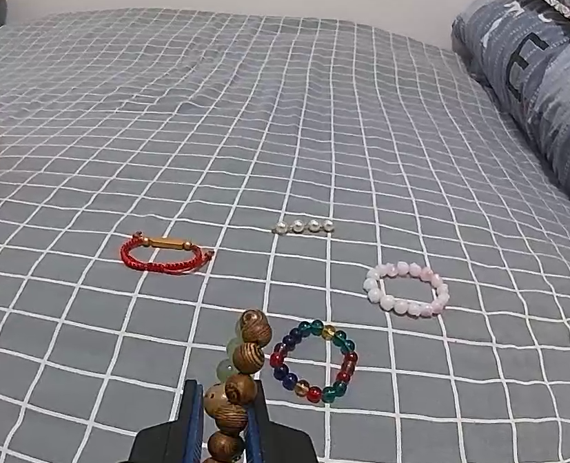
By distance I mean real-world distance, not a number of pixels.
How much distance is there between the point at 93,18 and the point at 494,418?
4.236ft

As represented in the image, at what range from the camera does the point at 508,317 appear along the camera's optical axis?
0.351 metres

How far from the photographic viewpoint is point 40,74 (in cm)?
78.7

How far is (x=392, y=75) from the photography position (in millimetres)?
913

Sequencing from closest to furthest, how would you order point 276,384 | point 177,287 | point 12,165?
1. point 276,384
2. point 177,287
3. point 12,165

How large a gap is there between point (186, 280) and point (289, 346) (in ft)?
0.332

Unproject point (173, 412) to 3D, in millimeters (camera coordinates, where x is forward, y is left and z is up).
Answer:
(243, 69, -113)

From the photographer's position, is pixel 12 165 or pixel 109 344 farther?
pixel 12 165

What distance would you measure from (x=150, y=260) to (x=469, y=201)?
0.409 metres

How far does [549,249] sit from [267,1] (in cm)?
99.7

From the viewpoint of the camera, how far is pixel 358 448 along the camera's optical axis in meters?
0.240

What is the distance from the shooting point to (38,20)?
104.7cm

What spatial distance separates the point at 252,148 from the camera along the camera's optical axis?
565mm

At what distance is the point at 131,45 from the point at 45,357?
88.7 centimetres

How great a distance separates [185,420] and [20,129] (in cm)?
65.5

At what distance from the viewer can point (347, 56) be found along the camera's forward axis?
3.127ft

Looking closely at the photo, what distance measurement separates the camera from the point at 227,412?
97mm

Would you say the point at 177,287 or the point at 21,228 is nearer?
the point at 177,287

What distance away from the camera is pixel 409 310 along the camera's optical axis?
0.336 meters

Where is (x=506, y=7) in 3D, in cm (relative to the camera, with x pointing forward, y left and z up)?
(83.4, -55.6, 56.0)

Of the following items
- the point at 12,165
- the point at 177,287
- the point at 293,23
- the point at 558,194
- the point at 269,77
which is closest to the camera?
the point at 177,287

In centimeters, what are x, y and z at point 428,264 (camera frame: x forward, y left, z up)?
(39.9, -14.1, -2.9)

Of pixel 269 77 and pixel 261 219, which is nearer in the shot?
pixel 261 219
